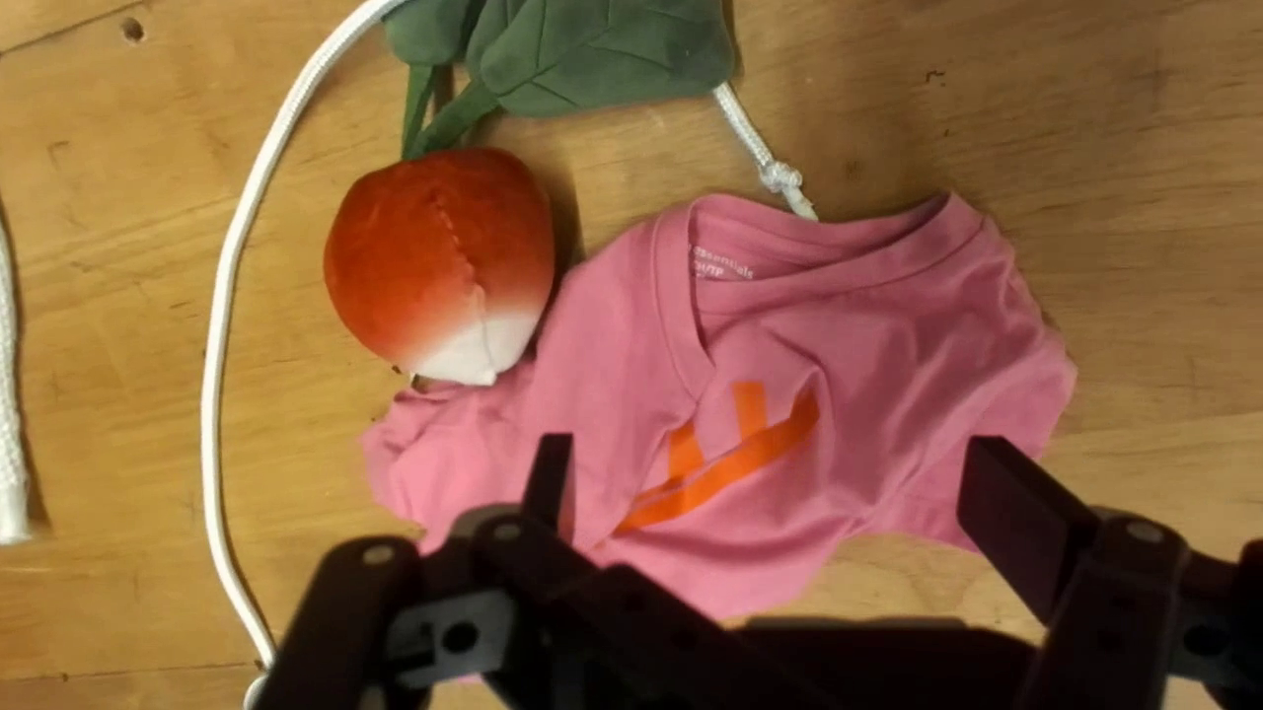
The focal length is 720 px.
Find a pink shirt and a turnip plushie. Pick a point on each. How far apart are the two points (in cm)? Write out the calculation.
Pink shirt: at (611, 355), depth ~ 25.5 cm
Turnip plushie: at (439, 257), depth ~ 21.4 cm
Difference across the image ~ 5.7 cm
Depth difference = 25.5 - 21.4 = 4.1 cm
Total distance = sqrt(difference across the image**2 + depth difference**2) = sqrt(5.7**2 + 4.1**2) = 7.0 cm
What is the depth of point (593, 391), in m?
0.25
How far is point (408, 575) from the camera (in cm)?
10.3
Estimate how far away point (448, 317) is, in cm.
22.3
